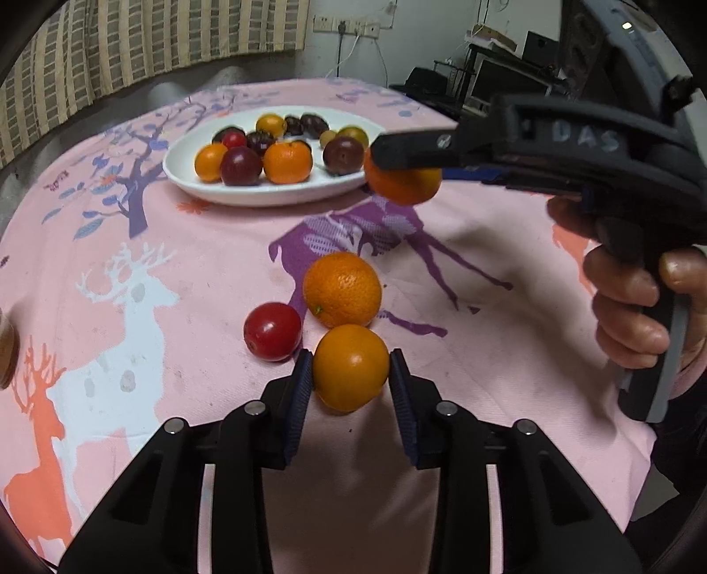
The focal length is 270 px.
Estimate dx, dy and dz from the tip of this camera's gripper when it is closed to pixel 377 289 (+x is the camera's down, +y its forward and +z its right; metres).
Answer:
(-0.035, 0.010, 0.015)

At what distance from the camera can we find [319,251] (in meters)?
0.20

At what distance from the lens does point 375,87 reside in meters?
0.56

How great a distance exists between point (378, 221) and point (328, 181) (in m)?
0.06

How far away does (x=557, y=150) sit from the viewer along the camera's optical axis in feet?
0.16

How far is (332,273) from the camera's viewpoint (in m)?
0.14

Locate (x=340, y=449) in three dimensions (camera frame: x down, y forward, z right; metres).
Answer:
(0.077, 0.115, -0.004)

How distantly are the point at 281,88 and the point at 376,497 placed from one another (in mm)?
723

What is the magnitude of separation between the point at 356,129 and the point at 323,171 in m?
0.06

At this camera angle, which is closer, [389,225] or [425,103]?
[389,225]

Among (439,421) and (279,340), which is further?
(279,340)

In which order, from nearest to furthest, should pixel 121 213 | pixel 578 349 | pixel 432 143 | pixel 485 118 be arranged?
pixel 485 118, pixel 432 143, pixel 578 349, pixel 121 213

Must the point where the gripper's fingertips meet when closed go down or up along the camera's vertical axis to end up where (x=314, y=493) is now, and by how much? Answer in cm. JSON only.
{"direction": "down", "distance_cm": 5.9}

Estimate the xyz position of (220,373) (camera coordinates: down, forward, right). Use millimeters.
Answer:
(46, 132, -71)

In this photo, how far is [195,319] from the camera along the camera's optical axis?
149 mm

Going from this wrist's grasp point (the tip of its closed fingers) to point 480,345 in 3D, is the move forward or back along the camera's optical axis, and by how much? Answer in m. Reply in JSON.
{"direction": "forward", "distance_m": 0.029}

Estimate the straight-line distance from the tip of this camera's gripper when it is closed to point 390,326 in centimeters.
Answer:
4.4

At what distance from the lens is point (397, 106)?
452 mm

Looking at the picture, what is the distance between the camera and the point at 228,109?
380 millimetres

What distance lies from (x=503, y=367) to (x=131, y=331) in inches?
9.56

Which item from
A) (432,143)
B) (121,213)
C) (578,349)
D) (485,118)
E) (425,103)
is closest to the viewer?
(485,118)

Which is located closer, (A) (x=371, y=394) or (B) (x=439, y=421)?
(B) (x=439, y=421)

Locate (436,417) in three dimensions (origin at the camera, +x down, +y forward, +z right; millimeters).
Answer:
(38, 72, 26)

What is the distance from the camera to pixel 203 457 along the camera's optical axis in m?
0.06

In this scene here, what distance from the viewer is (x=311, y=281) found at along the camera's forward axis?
0.453 ft

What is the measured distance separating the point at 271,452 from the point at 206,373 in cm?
9.0

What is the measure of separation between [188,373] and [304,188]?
0.14 meters
